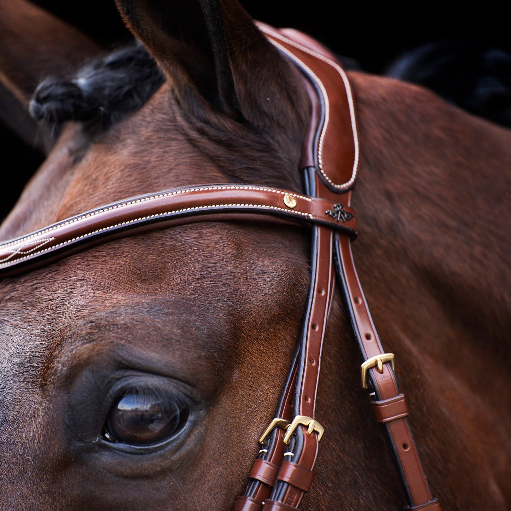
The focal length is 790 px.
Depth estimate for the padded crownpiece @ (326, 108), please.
57.1 cm.
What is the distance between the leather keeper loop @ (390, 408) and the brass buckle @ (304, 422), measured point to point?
6.2 cm.
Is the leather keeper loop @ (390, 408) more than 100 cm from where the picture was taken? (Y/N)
N.
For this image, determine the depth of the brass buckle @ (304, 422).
48.6 cm.
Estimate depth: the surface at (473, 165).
63.2 cm.
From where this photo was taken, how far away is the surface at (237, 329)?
49.5 cm.
